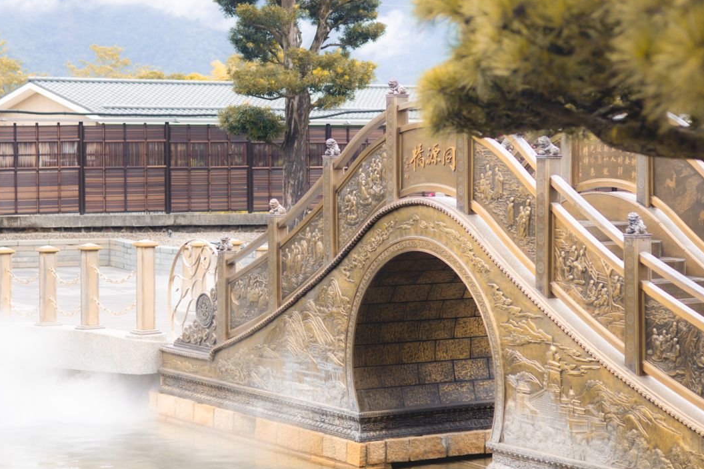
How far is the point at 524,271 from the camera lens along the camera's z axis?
30.5 ft

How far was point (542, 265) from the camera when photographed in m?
9.12

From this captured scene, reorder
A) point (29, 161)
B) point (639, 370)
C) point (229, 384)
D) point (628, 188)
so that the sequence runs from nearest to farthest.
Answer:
1. point (639, 370)
2. point (628, 188)
3. point (229, 384)
4. point (29, 161)

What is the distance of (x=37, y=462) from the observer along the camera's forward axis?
10693 millimetres

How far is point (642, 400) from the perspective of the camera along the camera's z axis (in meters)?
8.25

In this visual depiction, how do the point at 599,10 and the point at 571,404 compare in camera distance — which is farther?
the point at 571,404

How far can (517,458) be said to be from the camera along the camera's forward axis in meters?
9.31

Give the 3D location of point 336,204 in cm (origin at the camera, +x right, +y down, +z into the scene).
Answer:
(-14, -27, 1128)

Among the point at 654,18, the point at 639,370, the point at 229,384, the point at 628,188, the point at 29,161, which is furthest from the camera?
the point at 29,161

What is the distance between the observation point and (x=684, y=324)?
8062 mm

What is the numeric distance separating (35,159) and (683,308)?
23.1 meters

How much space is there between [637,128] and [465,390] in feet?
23.7

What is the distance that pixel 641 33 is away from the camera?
145 inches

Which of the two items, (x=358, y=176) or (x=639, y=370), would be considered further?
(x=358, y=176)

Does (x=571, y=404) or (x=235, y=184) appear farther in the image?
(x=235, y=184)

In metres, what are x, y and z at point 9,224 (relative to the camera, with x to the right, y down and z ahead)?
(-7.50, -0.22, 27.51)

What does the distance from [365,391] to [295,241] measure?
1.63m

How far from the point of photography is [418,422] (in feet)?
36.7

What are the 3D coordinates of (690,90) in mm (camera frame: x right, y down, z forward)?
(930, -398, 3491)

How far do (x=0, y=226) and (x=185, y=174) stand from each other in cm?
491

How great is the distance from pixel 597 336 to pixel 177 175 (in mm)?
22451

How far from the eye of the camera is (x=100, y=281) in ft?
70.7

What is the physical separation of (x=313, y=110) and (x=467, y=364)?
22713 millimetres
